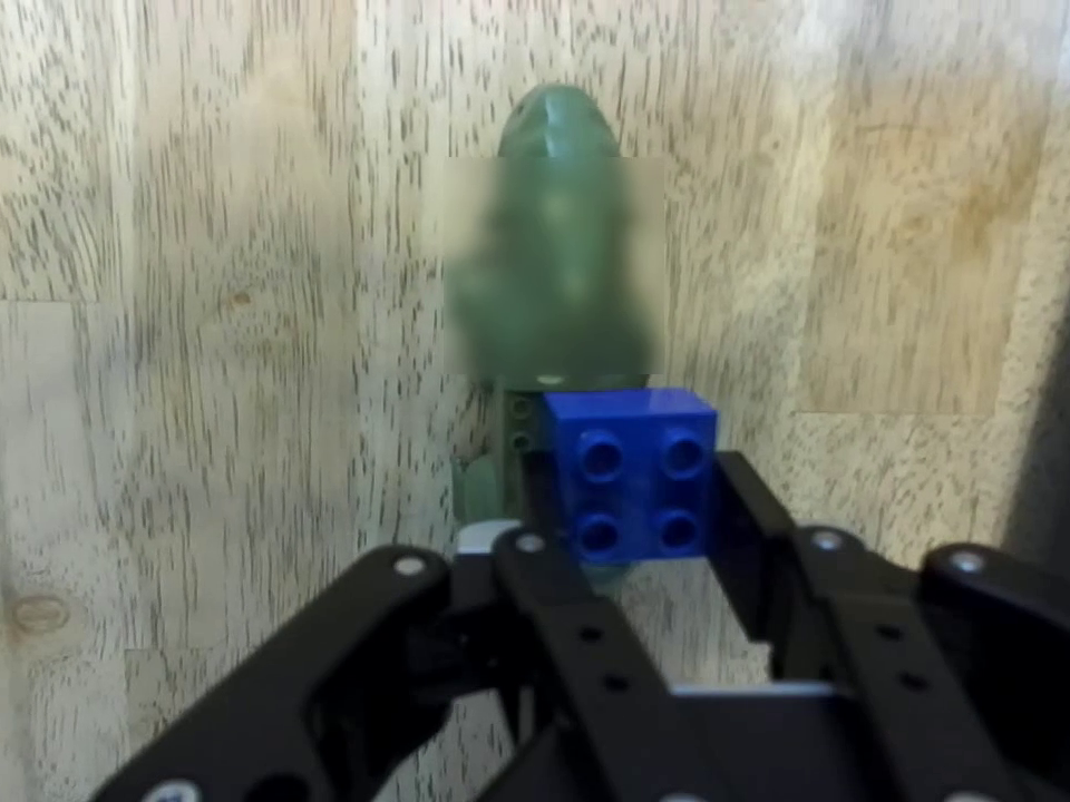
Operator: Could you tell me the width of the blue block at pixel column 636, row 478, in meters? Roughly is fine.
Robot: 0.03 m.
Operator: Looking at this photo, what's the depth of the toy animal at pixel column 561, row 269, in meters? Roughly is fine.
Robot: 0.17 m.
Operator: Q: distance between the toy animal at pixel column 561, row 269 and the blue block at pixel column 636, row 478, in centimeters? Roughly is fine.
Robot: 5 cm.
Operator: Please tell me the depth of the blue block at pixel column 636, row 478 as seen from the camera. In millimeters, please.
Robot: 159 mm.
